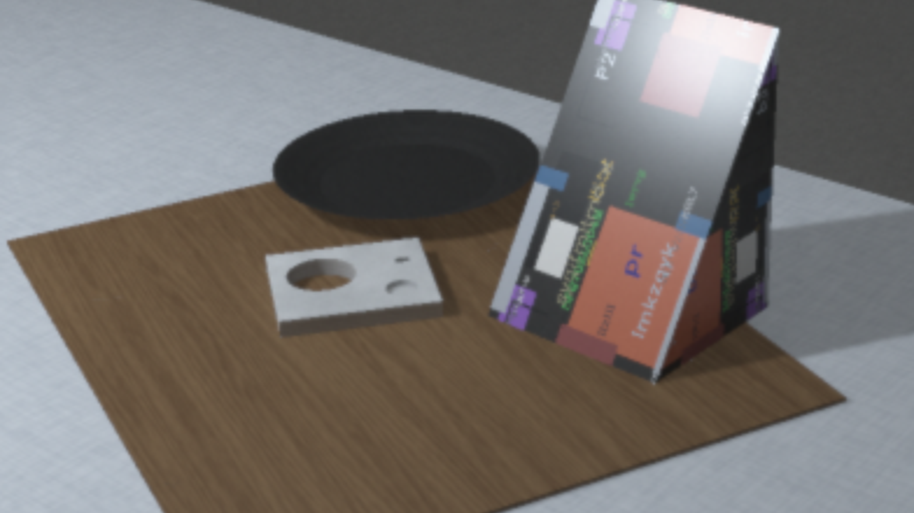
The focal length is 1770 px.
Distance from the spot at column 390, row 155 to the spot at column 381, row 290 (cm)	18
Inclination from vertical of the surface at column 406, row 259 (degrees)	90
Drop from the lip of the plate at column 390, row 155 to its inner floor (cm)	1
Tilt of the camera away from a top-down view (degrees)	63
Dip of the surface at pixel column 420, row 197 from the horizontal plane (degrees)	0
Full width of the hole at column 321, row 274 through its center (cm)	3
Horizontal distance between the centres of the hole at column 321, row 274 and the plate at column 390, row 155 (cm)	13
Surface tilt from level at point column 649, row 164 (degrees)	58
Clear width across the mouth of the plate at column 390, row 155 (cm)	15
